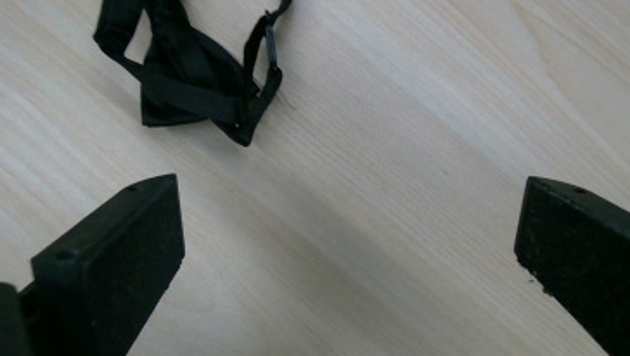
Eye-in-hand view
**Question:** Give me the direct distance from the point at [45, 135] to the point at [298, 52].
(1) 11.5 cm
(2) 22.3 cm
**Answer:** 1

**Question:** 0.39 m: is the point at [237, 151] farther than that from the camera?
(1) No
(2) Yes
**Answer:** 1

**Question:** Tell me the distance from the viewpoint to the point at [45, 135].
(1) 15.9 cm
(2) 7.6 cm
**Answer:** 1

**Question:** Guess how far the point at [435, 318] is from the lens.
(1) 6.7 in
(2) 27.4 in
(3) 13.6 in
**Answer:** 1

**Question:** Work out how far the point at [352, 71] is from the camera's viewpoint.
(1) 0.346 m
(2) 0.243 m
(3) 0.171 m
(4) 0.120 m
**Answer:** 3

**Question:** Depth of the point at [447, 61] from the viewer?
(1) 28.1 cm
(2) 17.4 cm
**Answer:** 2

